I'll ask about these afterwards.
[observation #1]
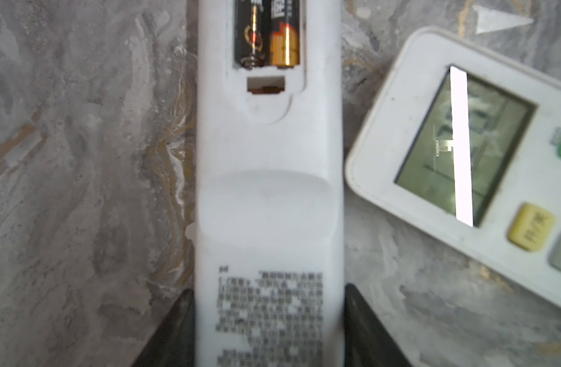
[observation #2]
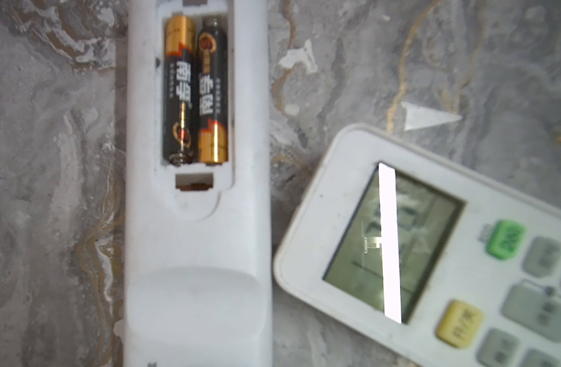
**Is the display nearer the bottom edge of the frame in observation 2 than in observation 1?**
Yes

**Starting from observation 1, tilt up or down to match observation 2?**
Up

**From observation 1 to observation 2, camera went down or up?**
Up

